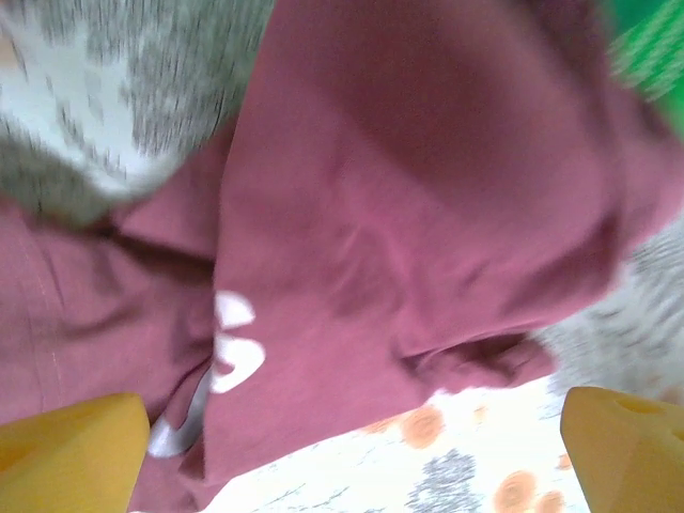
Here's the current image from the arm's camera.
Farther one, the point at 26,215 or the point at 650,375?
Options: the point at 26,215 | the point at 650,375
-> the point at 650,375
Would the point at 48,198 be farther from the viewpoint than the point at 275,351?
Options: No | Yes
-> Yes
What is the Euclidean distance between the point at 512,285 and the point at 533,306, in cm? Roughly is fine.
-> 1 centimeter
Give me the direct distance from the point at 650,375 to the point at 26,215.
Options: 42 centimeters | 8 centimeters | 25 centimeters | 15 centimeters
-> 42 centimeters
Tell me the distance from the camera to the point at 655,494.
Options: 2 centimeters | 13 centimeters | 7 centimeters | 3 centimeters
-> 7 centimeters
